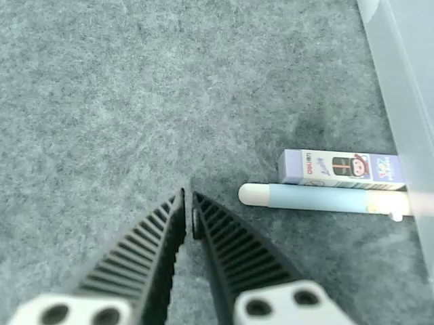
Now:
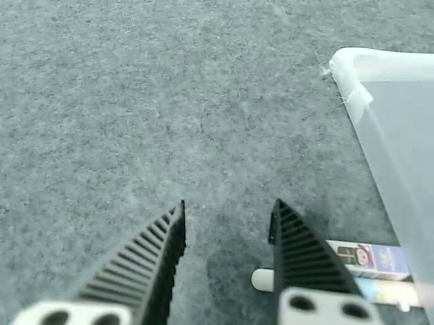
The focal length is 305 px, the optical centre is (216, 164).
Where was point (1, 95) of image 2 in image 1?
out of view
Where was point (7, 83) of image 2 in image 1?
out of view
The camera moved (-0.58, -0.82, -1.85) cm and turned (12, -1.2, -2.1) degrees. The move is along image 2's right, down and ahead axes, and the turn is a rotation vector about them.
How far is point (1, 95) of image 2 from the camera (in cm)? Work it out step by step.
Same point in image 1: out of view, so can't triangulate
Depth ~ 24.4 cm
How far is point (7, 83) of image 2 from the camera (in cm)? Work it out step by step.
Same point in image 1: out of view, so can't triangulate
Depth ~ 25.1 cm
